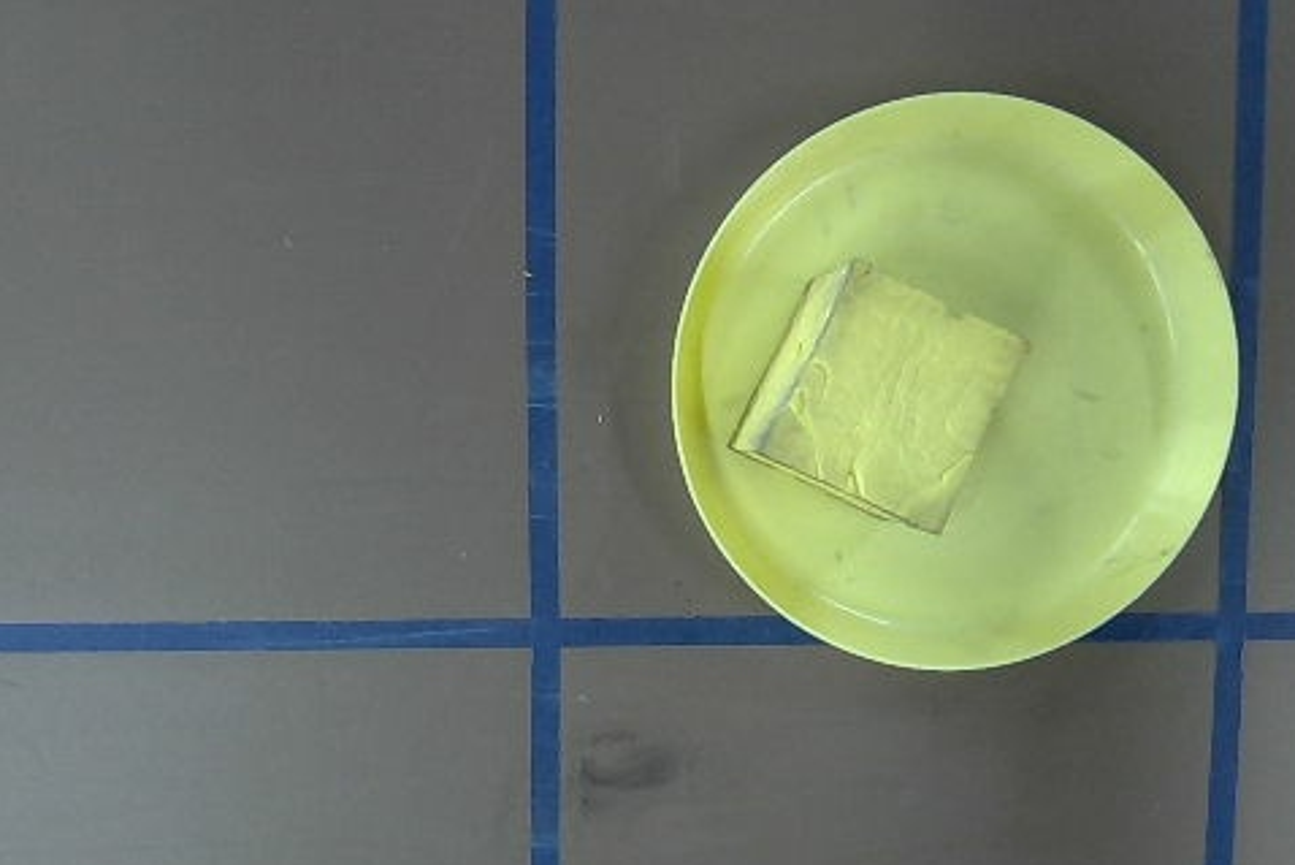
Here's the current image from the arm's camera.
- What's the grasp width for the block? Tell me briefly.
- Close to 0.065 m.
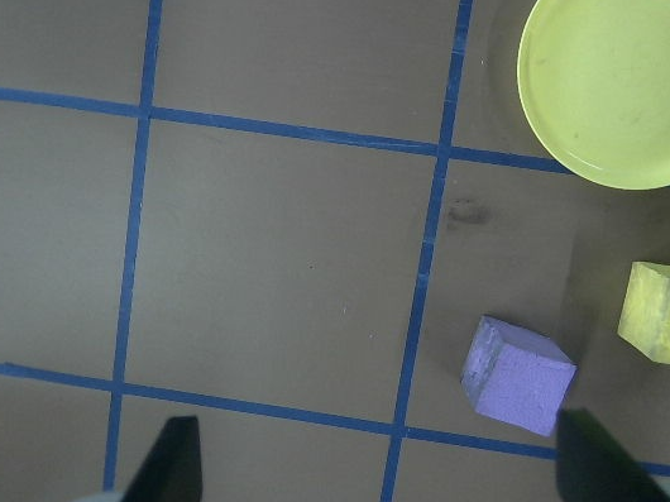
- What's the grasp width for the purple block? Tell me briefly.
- Close to 0.081 m.
